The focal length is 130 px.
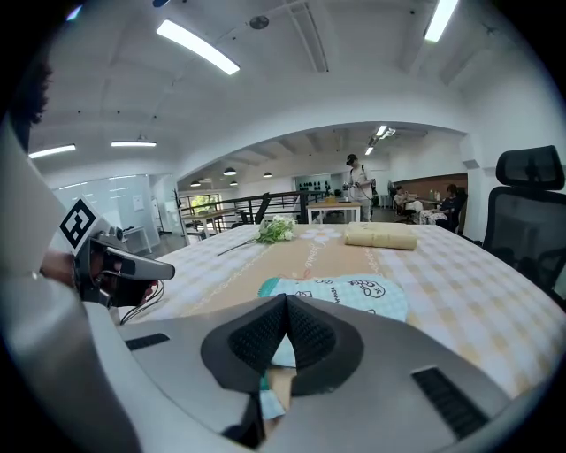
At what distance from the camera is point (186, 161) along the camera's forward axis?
3.468 metres

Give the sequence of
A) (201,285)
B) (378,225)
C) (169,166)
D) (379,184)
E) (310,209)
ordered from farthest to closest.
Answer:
1. (379,184)
2. (169,166)
3. (310,209)
4. (378,225)
5. (201,285)

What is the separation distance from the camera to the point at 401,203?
2.990 metres

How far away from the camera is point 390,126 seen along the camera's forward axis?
1.732 meters

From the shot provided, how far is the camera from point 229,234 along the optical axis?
0.725 m

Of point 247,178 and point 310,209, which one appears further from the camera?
point 247,178

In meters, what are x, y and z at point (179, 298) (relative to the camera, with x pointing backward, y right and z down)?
(-0.217, -0.223, 0.145)

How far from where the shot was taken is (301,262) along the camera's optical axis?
347 millimetres

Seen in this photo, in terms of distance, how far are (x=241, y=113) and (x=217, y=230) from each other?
10.746 ft

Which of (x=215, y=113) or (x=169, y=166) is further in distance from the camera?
(x=169, y=166)

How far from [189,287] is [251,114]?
140.30 inches

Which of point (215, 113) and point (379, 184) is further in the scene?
point (379, 184)

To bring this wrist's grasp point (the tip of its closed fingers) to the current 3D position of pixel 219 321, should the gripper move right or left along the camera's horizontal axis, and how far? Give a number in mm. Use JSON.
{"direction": "left", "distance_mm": 26}

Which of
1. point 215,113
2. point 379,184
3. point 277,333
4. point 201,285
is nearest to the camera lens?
point 277,333

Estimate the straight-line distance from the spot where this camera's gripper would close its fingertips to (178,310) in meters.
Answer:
0.231

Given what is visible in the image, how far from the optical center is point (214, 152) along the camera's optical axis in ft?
10.073

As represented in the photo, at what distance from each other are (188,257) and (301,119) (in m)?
2.934

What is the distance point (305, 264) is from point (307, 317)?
0.869 feet

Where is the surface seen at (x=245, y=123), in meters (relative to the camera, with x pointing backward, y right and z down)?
(-2.564, -0.943, -2.458)

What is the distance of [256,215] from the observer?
102.16 inches

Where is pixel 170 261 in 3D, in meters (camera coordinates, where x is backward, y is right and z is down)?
(-0.402, -0.434, 0.121)

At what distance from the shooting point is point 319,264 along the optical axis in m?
0.322

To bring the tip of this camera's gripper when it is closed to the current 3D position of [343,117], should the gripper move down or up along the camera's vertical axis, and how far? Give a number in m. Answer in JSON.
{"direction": "up", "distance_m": 2.086}

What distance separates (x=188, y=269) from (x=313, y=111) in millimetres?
3052

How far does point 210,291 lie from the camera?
0.806 feet

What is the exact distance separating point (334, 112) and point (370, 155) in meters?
3.533

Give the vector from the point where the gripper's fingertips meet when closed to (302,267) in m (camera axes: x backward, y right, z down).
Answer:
(-0.213, 0.046, 0.042)
